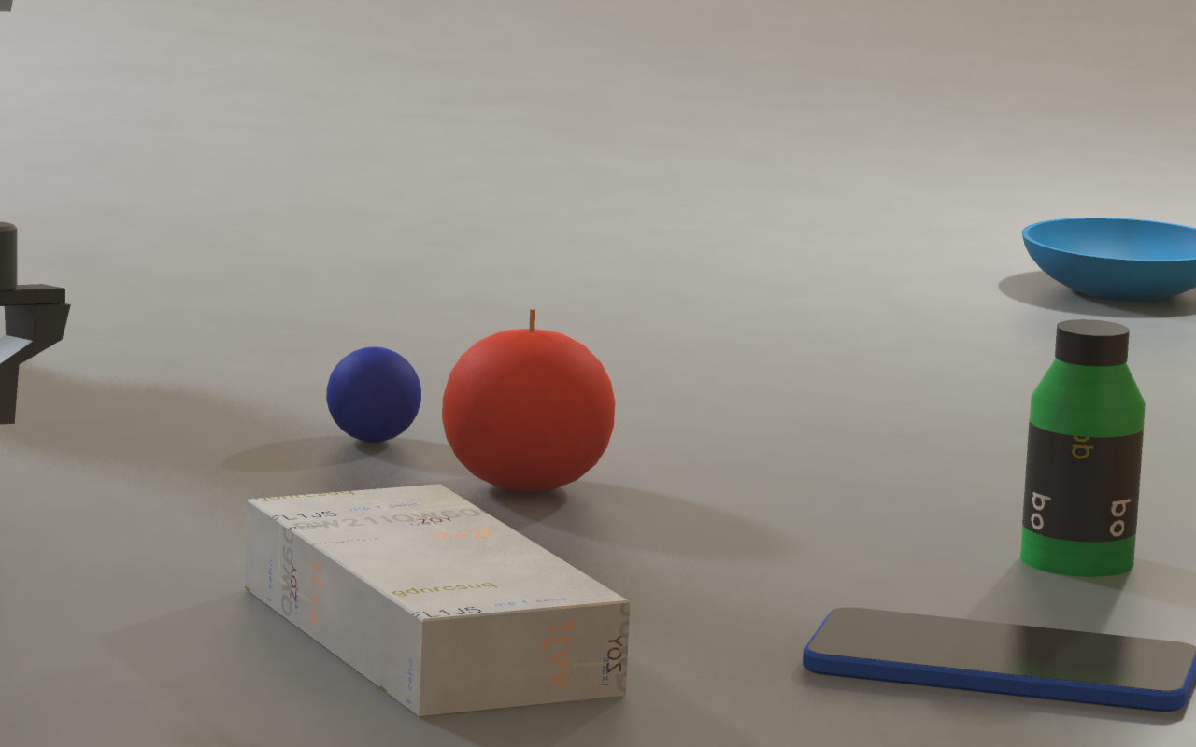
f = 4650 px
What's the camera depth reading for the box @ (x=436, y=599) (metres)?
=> 1.72m, roughly.
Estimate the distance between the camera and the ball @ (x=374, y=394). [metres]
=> 2.07m.
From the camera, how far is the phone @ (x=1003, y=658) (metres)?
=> Estimated at 1.78m.
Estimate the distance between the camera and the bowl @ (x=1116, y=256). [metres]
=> 2.52m from the camera.
